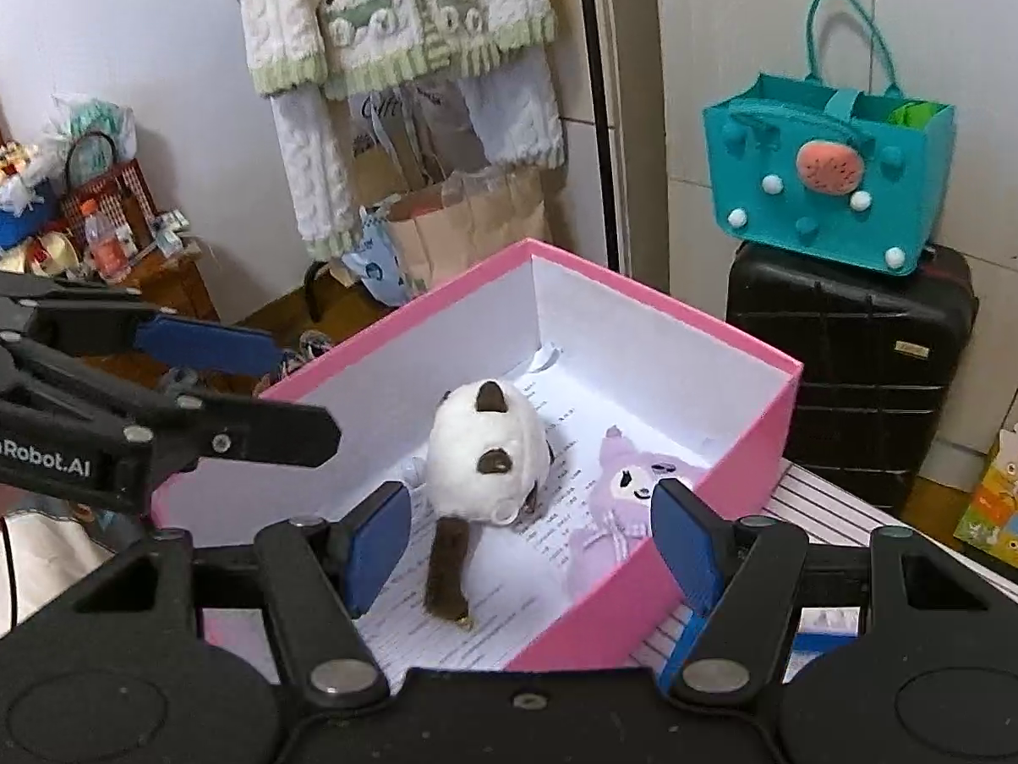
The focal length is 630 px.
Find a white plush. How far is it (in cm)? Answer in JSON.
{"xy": [466, 436], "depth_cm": 35.3}
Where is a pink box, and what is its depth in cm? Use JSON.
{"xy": [696, 382], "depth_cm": 36.3}
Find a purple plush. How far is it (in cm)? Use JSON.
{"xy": [621, 497], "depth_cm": 34.4}
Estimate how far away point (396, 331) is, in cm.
37.3
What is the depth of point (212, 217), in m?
1.474
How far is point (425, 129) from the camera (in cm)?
157.8
